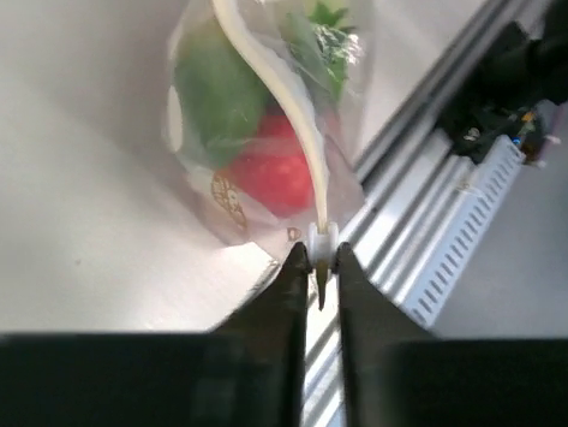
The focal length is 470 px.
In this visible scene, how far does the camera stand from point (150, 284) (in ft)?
1.074

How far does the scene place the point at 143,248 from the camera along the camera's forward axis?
0.328 metres

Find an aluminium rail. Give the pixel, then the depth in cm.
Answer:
(456, 205), 46.0 cm

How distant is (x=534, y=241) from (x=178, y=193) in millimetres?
400

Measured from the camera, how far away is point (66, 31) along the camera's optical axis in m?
0.322

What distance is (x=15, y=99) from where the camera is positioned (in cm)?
30.5

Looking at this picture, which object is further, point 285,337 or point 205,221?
point 205,221

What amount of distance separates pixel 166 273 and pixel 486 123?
352 millimetres

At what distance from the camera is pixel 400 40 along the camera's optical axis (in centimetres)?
45.8

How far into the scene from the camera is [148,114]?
0.340 meters

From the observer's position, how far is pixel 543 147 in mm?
533

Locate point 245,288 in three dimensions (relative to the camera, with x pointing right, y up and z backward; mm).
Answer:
(-28, -55, -356)

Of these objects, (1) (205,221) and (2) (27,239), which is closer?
(2) (27,239)

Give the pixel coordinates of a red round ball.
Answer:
[271, 176]

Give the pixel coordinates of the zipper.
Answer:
[282, 96]

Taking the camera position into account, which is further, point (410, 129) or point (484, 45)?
point (484, 45)

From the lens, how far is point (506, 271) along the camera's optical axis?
19.00 inches

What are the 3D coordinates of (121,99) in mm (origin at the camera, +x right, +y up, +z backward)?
(-112, 79, -333)

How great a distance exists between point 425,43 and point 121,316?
38.4 cm

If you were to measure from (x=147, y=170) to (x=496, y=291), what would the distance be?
362 mm
